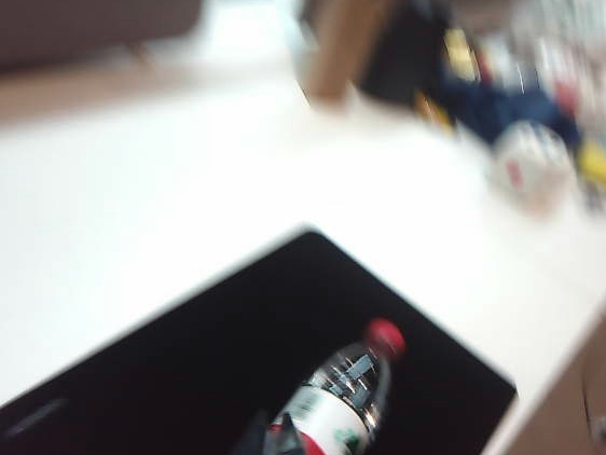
Of point (363, 73) and the bottle at (343, 402), the one with the larger depth is point (363, 73).
Comparing how far point (81, 96) and point (43, 195) are from the camera, the farther is point (81, 96).
Relative to the camera, point (109, 25) sits at a depth of 66.3cm.
Point (188, 118) lies at roughly 67.5cm from the camera.
The camera sees point (454, 243) at a depth of 61.1cm.
